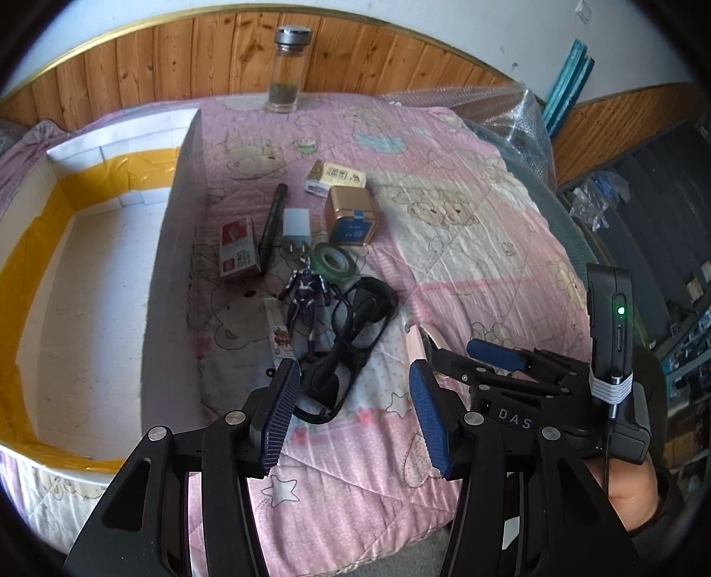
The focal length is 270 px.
Input: how far is the tape roll from the camera along each axis (x right, y down, z forward)? give three numbers in centimeters.
Output: [-2.0, -3.3, 27.8]
